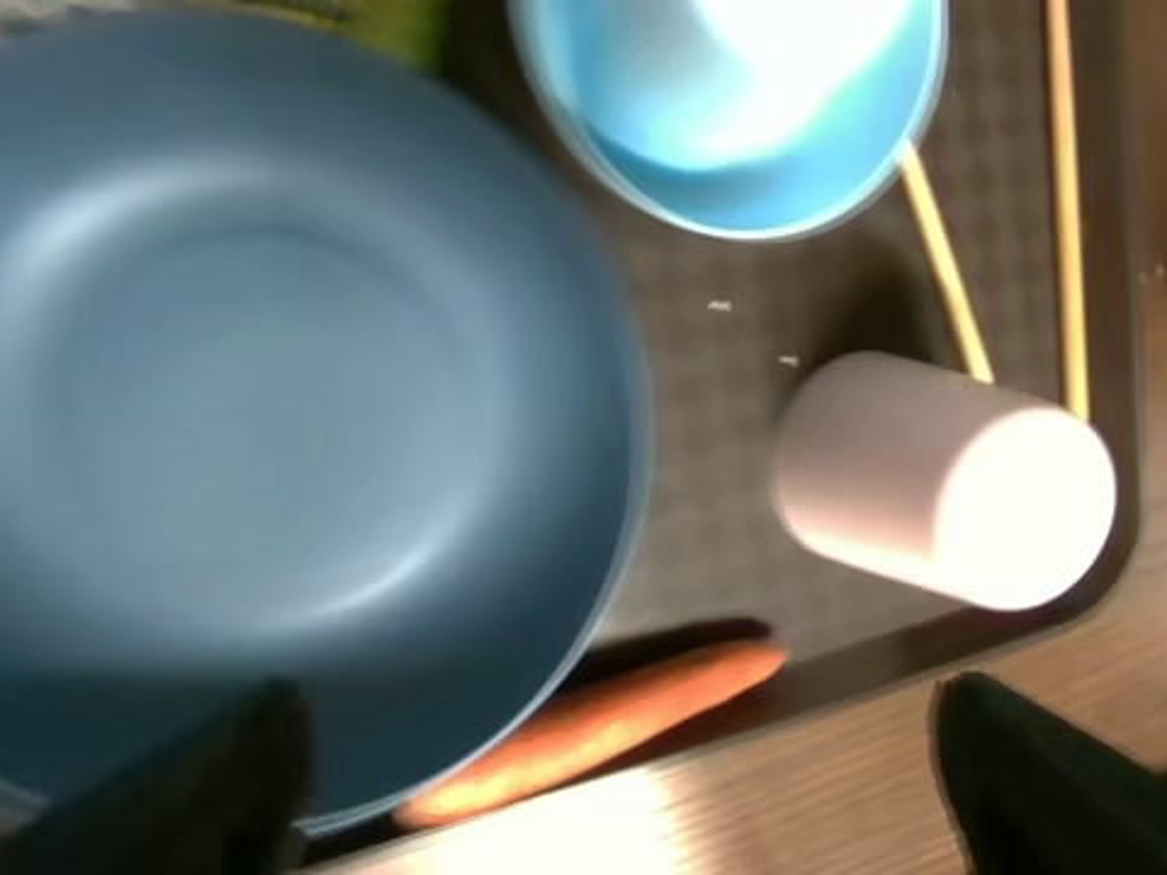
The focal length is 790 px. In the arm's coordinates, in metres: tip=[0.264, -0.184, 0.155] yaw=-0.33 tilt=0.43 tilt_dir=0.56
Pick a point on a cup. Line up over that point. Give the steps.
Cup: at (942, 475)
Spot straight below the gripper: (469, 485)
Offset right in the picture ~ 0.114 m
Offset up in the picture ~ 0.012 m
Picture right, in the arm's axes = (cos(yaw), sin(yaw)) = (cos(-0.33), sin(-0.33)) = (0.946, -0.324)
Picture up, in the arm's axes = (-sin(yaw), cos(yaw)) = (0.324, 0.946)
Move = offset right * picture right + offset up * picture up = 0.114 * (0.946, -0.324) + 0.012 * (0.324, 0.946) = (0.112, -0.026) m
Goal = tip + move = (0.264, -0.184) + (0.112, -0.026) = (0.376, -0.210) m
Length of the move = sqrt(0.112**2 + (-0.026)**2) = 0.115 m
Lined up to begin with (within 0.02 m)? 0.115 >= 0.02, so no
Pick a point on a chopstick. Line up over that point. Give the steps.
Chopstick: at (920, 193)
Spot straight below the gripper: (469, 485)
Offset right in the picture ~ 0.157 m
Offset up in the picture ~ 0.098 m
Picture right, in the arm's axes = (cos(yaw), sin(yaw)) = (cos(-0.33), sin(-0.33)) = (0.946, -0.324)
Picture up, in the arm's axes = (-sin(yaw), cos(yaw)) = (0.324, 0.946)
Move = offset right * picture right + offset up * picture up = 0.157 * (0.946, -0.324) + 0.098 * (0.324, 0.946) = (0.180, 0.042) m
Goal = tip + move = (0.264, -0.184) + (0.180, 0.042) = (0.444, -0.142) m
Length of the move = sqrt(0.180**2 + 0.042**2) = 0.185 m
Lined up to begin with (within 0.02 m)? 0.185 >= 0.02, so no
